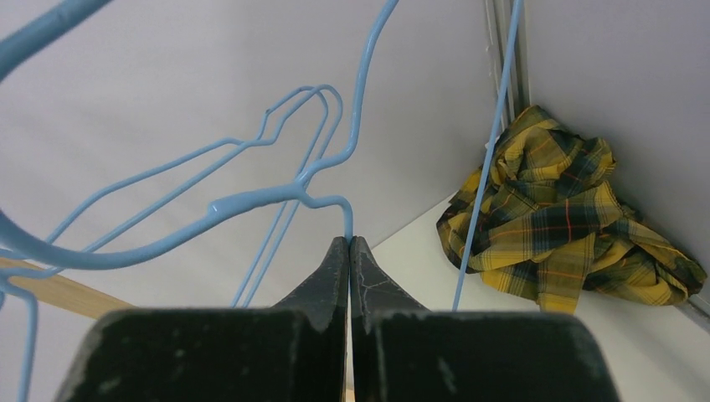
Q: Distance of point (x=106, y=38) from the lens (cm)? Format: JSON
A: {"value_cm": 33.0}
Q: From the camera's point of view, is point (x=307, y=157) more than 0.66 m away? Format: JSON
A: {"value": false}
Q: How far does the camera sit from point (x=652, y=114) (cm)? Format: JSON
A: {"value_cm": 37.0}
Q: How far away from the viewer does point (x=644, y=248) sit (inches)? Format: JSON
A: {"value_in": 17.2}
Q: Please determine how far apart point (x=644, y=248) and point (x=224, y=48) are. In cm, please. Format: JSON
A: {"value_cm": 53.6}
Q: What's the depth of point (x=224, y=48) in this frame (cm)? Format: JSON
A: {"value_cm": 37.4}
